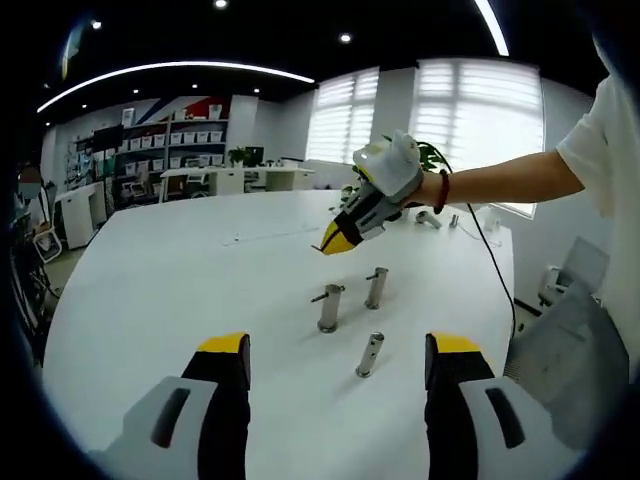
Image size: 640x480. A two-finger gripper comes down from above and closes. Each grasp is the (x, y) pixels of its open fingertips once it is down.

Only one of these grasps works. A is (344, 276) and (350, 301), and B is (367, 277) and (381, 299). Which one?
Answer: B

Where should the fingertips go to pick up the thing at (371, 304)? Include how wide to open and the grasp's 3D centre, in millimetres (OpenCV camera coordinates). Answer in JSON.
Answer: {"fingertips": [[362, 278], [382, 299]], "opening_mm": 57, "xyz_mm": [56, 66, 312]}

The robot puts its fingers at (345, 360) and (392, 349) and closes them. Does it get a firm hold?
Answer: Yes

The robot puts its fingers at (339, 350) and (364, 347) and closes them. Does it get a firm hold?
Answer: No

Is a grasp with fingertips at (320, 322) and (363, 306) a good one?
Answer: No

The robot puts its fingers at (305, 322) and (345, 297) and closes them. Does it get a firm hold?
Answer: Yes

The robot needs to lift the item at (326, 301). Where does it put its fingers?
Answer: [[311, 297], [348, 321]]

